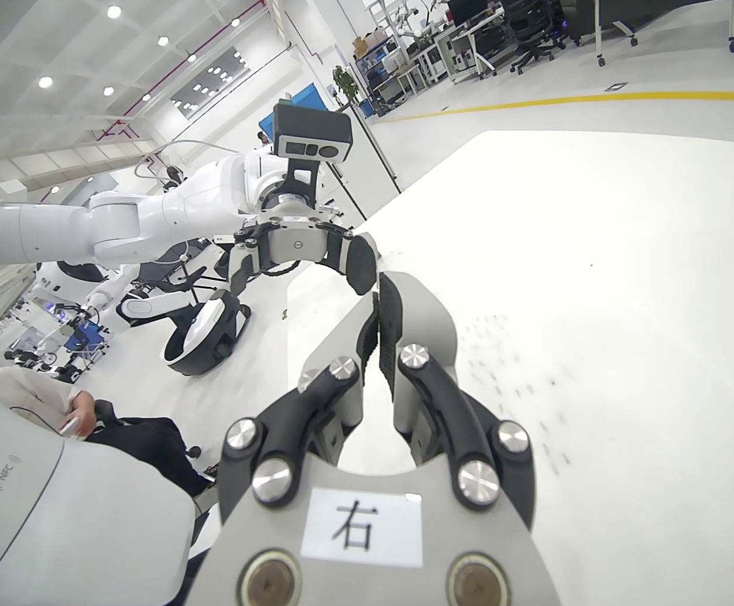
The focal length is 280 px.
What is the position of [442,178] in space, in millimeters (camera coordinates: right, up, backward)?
(162, 259, -565)

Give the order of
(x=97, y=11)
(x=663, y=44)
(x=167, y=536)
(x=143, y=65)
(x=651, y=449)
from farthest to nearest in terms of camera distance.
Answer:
(x=143, y=65), (x=97, y=11), (x=663, y=44), (x=167, y=536), (x=651, y=449)

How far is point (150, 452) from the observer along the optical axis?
1.132 meters

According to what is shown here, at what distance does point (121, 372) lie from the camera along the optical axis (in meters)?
3.865

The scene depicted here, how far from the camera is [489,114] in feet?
9.054

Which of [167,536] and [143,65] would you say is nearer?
[167,536]

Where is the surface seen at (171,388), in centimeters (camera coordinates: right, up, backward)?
(-189.2, -82.9, -270.5)

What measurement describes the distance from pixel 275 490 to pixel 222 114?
6.939m

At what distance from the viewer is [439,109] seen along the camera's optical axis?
4007mm

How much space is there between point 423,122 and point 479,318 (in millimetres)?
4656

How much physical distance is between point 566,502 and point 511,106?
342.0cm

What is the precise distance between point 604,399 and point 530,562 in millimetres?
194

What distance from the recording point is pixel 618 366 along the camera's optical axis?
19.4 centimetres

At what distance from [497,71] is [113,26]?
18.288 feet

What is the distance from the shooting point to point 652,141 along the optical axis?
30.1cm

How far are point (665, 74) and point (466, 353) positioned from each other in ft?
8.864

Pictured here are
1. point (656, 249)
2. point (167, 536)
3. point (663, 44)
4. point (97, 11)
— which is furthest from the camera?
point (97, 11)

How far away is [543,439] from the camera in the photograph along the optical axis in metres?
0.195

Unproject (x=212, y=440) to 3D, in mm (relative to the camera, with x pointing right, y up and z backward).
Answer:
(-948, -853, -1745)

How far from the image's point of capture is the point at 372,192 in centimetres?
235.8

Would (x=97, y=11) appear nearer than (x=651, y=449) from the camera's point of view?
No

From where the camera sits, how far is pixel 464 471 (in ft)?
0.193

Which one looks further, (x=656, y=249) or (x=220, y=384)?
(x=220, y=384)
